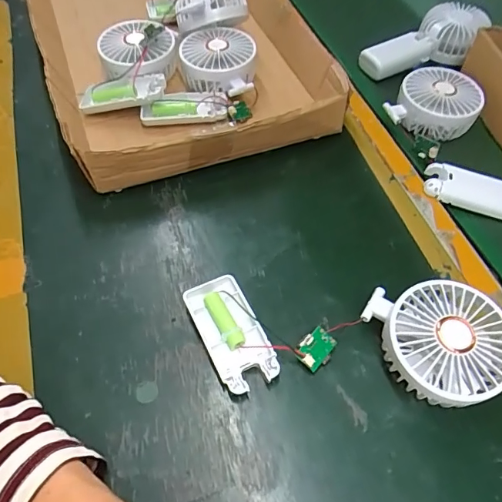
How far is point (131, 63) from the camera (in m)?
0.465
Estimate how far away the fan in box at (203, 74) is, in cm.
49.2
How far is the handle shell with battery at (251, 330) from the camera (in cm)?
34.3
